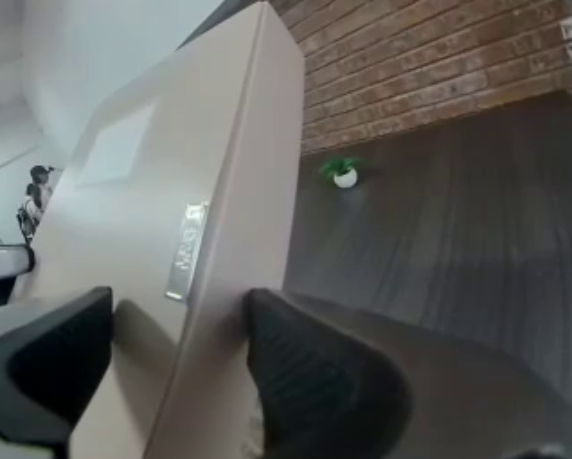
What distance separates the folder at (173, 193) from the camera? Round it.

0.10 meters

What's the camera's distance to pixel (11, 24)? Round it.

1.28 meters

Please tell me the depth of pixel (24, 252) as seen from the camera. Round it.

0.16 meters

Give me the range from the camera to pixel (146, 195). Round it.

0.11 meters

